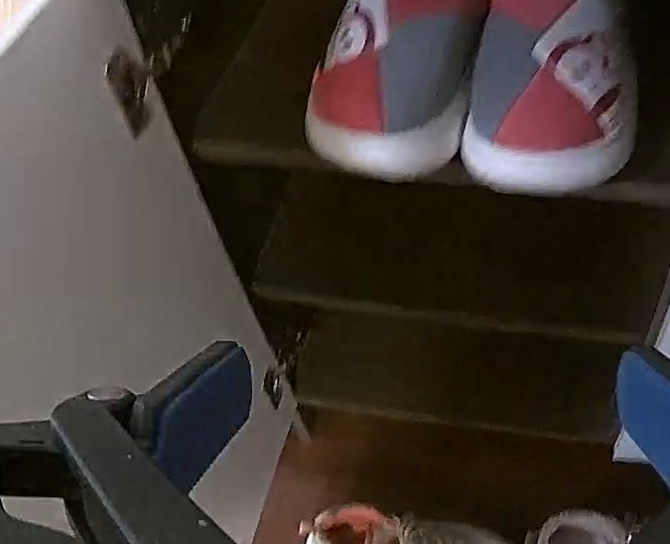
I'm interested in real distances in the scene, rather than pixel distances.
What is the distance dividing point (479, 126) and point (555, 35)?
0.09 metres

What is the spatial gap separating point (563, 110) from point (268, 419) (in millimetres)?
514

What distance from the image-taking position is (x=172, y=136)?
1.842ft

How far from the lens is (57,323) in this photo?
0.47 m

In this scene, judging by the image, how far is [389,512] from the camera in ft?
3.04

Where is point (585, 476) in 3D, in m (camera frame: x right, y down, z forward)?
(0.314, 0.272, 0.896)

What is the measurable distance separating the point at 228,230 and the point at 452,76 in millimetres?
270

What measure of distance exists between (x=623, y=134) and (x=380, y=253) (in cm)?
30.5

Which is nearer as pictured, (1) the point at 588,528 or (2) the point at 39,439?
(2) the point at 39,439

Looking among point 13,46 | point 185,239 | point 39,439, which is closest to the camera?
point 39,439

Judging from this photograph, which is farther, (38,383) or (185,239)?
(185,239)

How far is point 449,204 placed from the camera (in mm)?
755

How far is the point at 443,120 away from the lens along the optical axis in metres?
0.52

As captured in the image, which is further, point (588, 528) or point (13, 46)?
point (588, 528)

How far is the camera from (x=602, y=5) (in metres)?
0.50

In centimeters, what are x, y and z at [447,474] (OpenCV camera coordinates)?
(14.0, 26.6, 94.1)

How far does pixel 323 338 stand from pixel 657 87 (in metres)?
0.54

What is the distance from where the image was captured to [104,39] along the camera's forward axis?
45.6 cm

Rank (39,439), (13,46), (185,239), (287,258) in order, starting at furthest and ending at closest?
(287,258), (185,239), (13,46), (39,439)

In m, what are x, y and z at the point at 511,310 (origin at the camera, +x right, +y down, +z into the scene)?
(0.163, 0.037, 0.678)

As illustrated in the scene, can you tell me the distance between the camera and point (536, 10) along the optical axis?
19.64 inches

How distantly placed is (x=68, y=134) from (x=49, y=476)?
387mm

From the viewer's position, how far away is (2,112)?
0.38 meters
